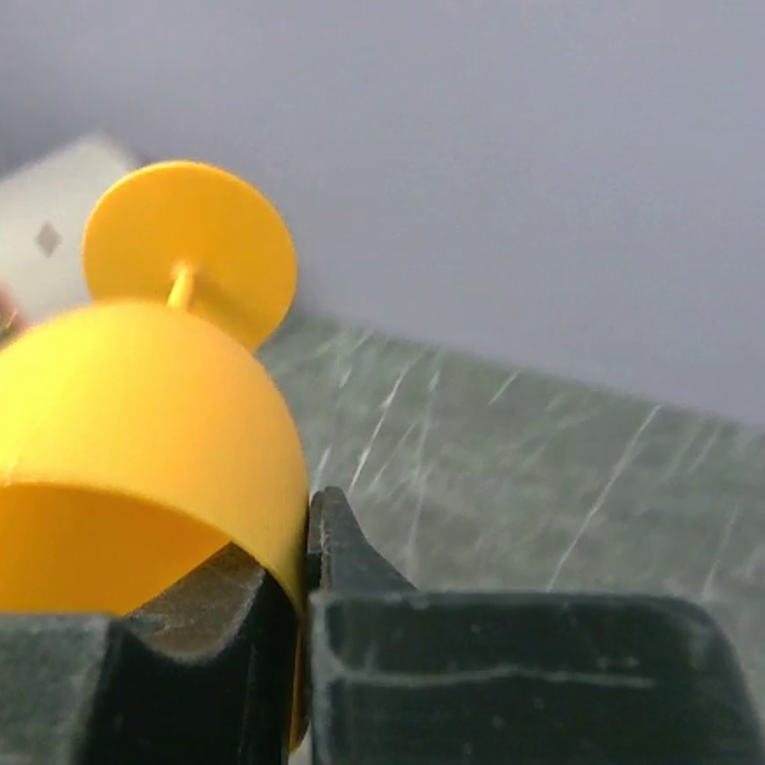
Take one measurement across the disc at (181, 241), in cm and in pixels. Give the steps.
Real span ≈ 7.0 cm
Opposite edges: (92, 213), (295, 278)
Span in the image = √((295 − 92)² + (278 − 213)²) = 213 px
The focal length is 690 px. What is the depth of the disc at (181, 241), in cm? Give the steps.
Distance from the camera = focal length × real span ÷ span in the image = 690 × 7.0 ÷ 213 = 22.7 cm
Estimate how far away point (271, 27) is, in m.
0.556
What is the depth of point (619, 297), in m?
0.639
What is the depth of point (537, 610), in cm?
3.4
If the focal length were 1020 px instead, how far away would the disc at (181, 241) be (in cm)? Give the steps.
Distance from the camera = focal length × real span ÷ span in the image = 1020 × 7.0 ÷ 213 = 33.5 cm
